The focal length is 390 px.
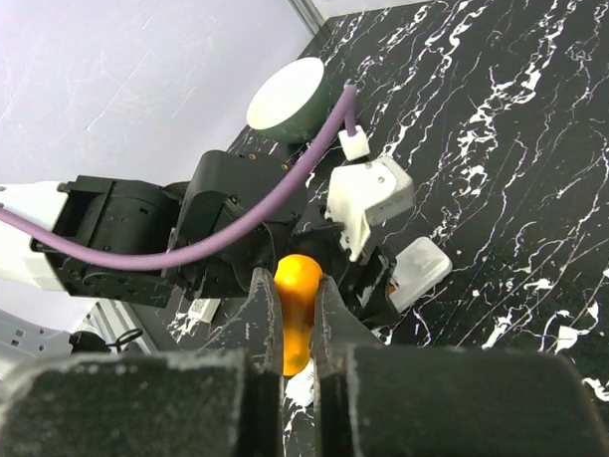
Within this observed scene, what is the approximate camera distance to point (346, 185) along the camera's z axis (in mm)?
285

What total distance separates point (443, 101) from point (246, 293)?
38.9 centimetres

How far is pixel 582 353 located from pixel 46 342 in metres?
0.522

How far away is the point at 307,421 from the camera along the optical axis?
39.1 centimetres

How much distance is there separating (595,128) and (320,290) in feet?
1.296

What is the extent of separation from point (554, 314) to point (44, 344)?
1.681 feet

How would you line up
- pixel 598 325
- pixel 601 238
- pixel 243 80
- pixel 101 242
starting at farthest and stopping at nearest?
pixel 243 80 → pixel 601 238 → pixel 598 325 → pixel 101 242

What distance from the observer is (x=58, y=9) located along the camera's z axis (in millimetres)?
621

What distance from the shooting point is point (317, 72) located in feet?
2.037

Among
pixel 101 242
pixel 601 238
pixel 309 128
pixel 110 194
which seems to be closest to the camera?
pixel 101 242

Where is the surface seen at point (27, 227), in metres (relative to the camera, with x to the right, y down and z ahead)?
(-0.165, -0.001, 0.232)

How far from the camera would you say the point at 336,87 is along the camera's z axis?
27.43 inches

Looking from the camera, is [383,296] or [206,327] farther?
[206,327]

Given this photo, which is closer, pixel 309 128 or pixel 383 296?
pixel 383 296

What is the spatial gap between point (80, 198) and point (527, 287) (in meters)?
0.362

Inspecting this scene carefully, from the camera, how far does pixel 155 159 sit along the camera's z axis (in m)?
0.774

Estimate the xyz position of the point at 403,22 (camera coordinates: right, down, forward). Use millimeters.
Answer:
(174, -362, 683)

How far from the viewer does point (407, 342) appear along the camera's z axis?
37.4 centimetres

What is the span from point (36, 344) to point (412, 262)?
41.4 cm

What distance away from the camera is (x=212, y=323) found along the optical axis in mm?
555

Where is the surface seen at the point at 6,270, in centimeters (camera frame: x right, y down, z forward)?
(-19.3, 2.7, 25.1)

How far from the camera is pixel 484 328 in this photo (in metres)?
0.340

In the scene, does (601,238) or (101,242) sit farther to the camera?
(601,238)
